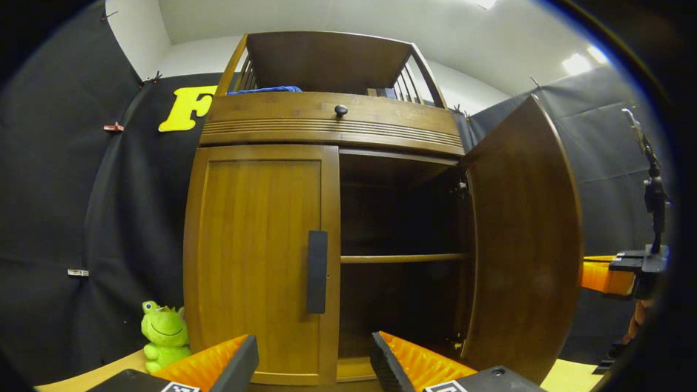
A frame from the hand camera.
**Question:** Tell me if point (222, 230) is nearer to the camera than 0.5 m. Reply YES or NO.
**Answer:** YES

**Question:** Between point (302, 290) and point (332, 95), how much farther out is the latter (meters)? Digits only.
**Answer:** 0.130

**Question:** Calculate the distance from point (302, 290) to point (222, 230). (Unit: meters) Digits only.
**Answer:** 0.184

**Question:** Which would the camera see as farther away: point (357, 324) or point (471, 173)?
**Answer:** point (357, 324)

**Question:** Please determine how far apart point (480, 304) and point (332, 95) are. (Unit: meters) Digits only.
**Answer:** 0.576

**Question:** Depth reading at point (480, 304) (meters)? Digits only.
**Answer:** 0.354

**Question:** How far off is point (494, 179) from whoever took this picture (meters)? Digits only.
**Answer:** 0.378

